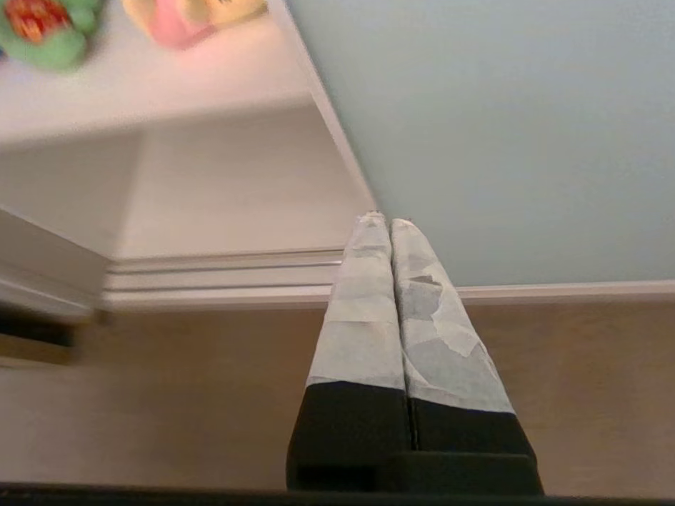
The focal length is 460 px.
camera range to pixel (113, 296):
1.027 metres
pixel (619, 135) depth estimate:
0.392 metres
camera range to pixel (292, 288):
0.921 metres
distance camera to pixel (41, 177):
0.868 metres
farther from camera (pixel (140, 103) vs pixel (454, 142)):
pixel (140, 103)
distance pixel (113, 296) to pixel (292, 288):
0.424 metres
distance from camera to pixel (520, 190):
0.480 metres
